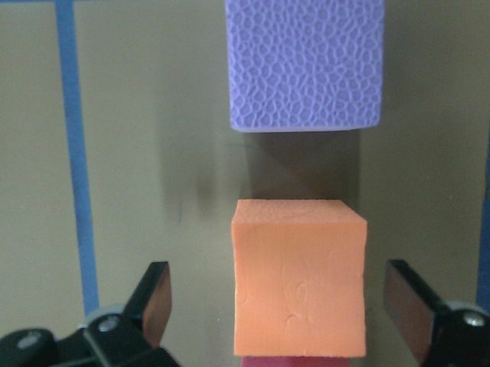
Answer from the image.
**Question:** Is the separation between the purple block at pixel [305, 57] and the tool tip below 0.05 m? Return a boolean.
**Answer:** False

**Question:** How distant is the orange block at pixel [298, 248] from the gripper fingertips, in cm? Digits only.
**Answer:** 1.6

